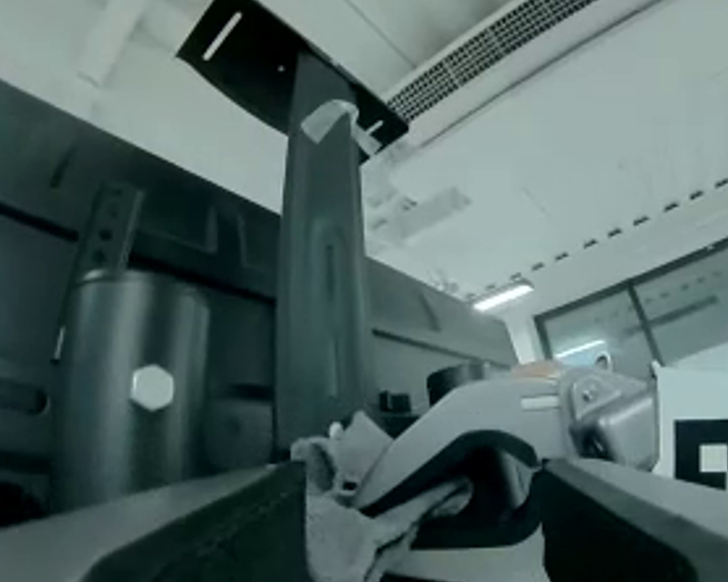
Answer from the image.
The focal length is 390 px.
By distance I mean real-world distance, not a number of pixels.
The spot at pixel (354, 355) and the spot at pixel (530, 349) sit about three hundred seventy centimetres from each other.
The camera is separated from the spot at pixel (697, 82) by one hundred nineteen centimetres.
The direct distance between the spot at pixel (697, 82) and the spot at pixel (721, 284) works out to two hundred forty-four centimetres.
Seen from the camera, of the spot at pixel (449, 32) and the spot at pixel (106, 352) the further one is the spot at pixel (449, 32).
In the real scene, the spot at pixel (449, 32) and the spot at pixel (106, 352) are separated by one hundred sixty-seven centimetres, point to point.
